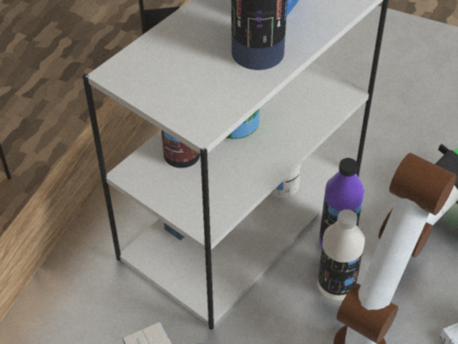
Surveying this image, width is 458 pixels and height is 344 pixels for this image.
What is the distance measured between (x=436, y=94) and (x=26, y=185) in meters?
1.428

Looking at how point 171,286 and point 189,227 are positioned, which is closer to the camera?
point 189,227

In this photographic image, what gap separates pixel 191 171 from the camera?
1345mm

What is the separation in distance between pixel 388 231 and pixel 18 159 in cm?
180.4

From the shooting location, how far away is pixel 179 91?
1156 millimetres

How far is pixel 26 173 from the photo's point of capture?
2.718 metres

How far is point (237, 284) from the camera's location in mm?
1459

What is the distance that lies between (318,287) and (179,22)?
1.729ft

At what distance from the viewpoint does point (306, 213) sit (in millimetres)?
1560

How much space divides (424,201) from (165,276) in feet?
1.675

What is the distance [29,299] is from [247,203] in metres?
0.439

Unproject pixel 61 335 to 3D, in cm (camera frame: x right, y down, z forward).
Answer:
(-28.0, 27.4, 141.0)

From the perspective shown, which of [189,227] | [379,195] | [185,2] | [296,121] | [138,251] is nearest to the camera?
[189,227]

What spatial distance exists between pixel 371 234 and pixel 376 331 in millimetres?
323

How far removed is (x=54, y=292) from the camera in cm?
146.6

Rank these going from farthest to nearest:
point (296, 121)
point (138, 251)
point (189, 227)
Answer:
point (138, 251) → point (296, 121) → point (189, 227)

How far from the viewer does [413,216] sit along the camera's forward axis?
3.887ft

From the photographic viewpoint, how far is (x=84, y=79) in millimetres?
1177

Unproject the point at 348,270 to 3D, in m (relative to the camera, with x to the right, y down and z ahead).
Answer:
(0.196, 0.162, 1.385)

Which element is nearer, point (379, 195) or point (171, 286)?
point (171, 286)

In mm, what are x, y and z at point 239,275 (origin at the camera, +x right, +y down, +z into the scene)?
(18, 181, 1472)

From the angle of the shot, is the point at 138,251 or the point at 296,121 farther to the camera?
the point at 138,251

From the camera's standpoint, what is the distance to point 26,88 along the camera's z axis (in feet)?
9.773
